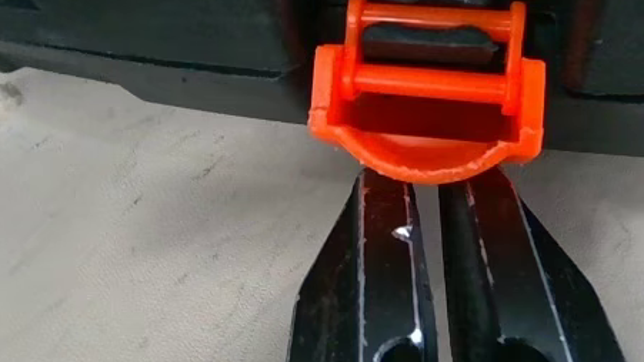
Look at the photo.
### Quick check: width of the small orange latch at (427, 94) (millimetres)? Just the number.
28

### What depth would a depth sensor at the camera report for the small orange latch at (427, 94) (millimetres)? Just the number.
68

